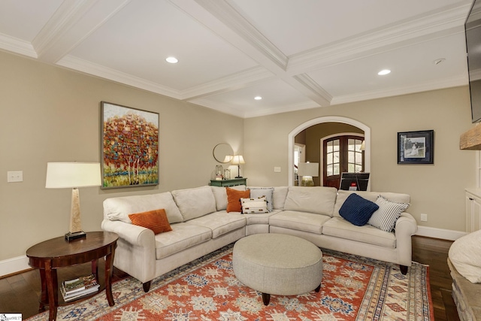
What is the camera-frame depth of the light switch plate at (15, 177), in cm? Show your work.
Edge pixels: (6, 176), (23, 176)
Real span parallel to the image plane ≈ 18.8 cm
Apparent span = 23 - 6 = 17 px
Focal length ≈ 240 px
Distance = focal length · real span / apparent span = 240 · 18.8 / 17 = 265.4 cm
